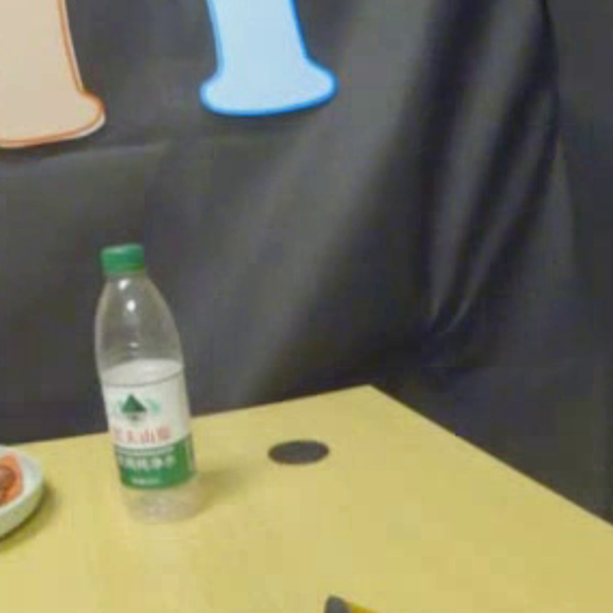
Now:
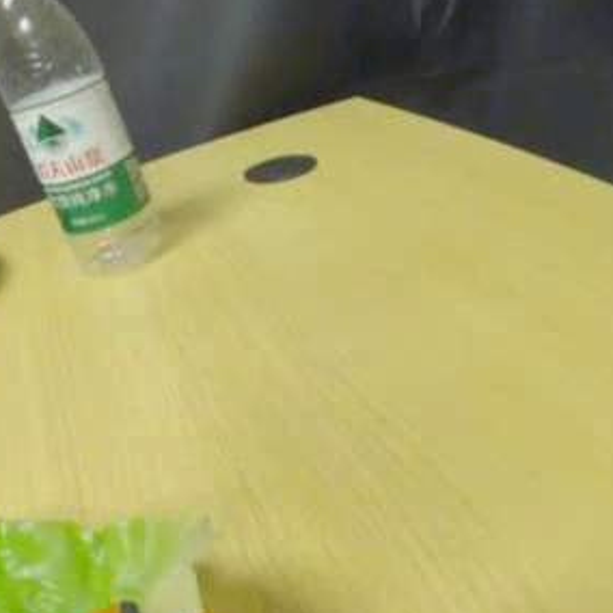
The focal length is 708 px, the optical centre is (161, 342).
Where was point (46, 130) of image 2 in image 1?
[131, 406]
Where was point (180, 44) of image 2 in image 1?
[230, 314]
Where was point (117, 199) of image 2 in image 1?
[173, 469]
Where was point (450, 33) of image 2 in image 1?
[461, 325]
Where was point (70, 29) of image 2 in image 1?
[161, 313]
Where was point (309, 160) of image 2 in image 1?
[324, 448]
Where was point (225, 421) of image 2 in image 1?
out of view
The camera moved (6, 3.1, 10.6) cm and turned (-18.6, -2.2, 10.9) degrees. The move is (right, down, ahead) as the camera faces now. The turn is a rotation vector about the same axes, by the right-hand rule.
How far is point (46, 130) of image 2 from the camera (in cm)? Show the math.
In image 1: (131, 406)
Lens distortion: too large to triangulate
Depth by eye: about 41.1 cm
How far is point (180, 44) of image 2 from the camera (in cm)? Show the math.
In image 1: (230, 314)
Lens distortion: too large to triangulate
Depth by eye: about 69.4 cm
